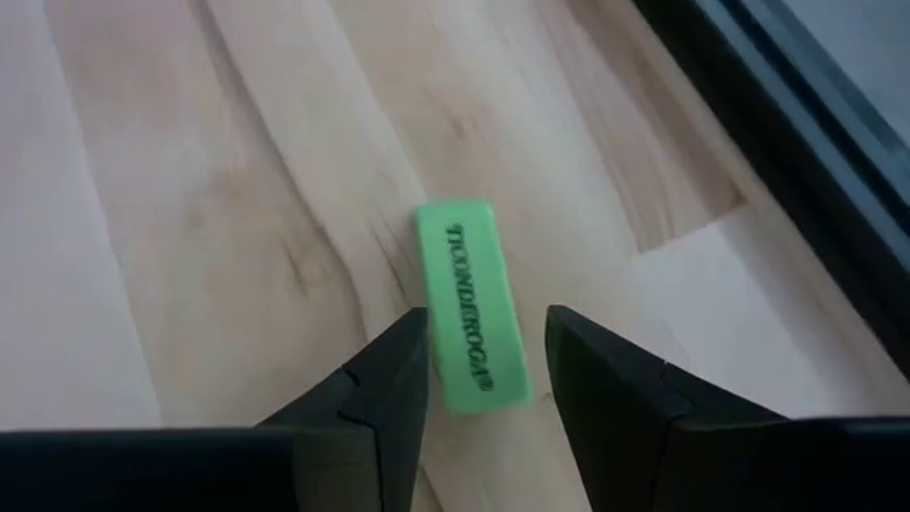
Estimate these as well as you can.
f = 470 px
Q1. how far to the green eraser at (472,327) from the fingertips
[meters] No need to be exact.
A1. 0.01m

